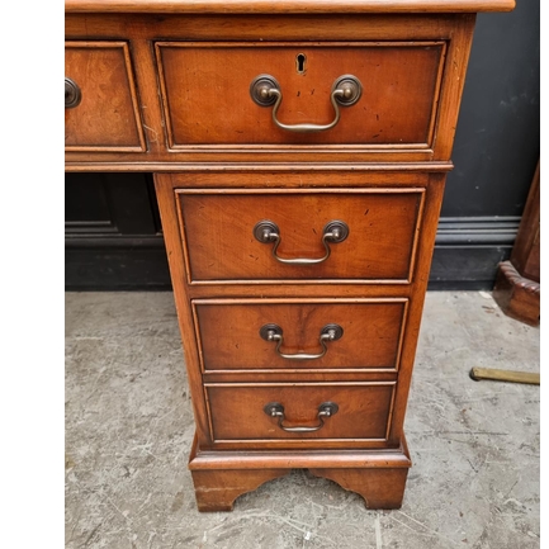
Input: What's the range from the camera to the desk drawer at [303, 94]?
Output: 29.6 in
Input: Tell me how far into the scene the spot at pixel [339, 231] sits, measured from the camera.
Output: 32.9 in
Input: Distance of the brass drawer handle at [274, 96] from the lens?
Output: 29.4 in
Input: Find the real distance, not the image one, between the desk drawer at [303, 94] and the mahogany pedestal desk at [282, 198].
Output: 5.5 in
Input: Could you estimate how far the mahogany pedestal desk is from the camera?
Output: 32.3 in
